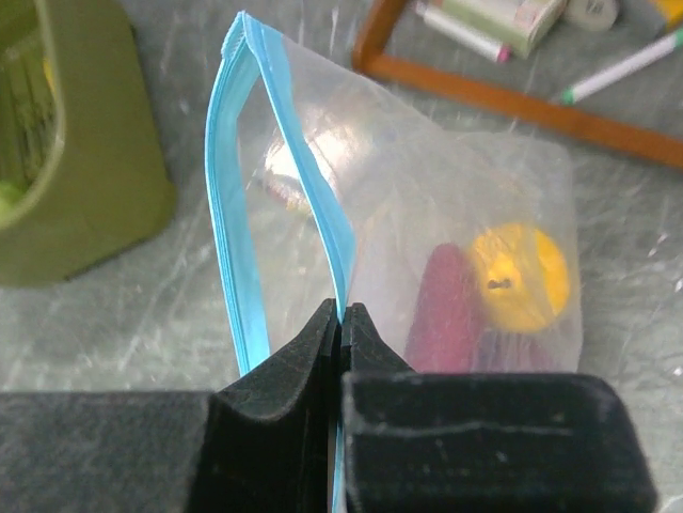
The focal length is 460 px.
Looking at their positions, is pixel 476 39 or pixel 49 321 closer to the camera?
pixel 476 39

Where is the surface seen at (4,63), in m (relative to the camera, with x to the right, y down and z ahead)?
(-0.463, -0.265, 0.650)

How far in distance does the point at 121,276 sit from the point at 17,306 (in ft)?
0.55

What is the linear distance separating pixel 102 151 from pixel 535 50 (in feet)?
1.34

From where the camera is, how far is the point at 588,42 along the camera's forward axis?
1.331ft

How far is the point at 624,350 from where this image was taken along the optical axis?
35.9 cm

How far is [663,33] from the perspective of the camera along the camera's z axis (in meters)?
0.36

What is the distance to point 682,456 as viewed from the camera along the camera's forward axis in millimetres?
334

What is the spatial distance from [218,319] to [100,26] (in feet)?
1.09

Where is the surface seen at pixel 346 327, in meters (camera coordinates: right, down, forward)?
(0.001, 0.019, 0.122)

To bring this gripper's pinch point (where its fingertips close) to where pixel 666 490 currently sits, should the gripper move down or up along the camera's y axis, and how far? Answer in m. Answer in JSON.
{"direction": "down", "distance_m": 0.157}

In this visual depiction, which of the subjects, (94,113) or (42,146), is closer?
(94,113)

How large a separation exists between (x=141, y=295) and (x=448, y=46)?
0.43 metres

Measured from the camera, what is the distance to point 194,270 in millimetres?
516

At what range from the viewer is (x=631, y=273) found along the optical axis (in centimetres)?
36.6

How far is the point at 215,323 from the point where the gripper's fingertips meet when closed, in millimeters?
375

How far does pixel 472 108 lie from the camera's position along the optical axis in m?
0.44

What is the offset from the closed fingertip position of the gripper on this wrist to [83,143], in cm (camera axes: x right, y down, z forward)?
(-21.9, -11.4, 25.0)

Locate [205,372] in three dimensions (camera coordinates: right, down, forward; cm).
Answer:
(-14.2, 12.1, 49.0)

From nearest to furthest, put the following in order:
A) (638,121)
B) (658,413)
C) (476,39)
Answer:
(658,413) < (638,121) < (476,39)

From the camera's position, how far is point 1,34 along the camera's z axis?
624 mm

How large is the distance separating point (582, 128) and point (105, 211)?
438 mm

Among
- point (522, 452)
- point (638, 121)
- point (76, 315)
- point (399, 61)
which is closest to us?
point (522, 452)

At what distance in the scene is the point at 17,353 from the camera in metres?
0.59

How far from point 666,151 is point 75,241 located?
0.53 m

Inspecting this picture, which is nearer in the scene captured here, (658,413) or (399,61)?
(658,413)

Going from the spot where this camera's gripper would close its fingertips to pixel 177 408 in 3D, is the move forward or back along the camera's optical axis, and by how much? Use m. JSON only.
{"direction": "back", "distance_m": 0.115}
